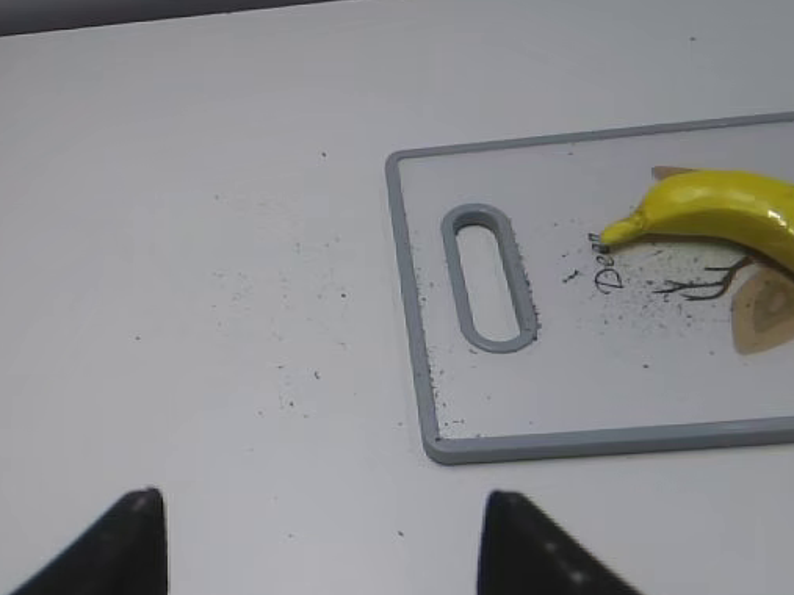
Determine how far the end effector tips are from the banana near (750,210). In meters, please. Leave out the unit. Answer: 0.382
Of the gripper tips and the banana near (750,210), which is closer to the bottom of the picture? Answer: the gripper tips
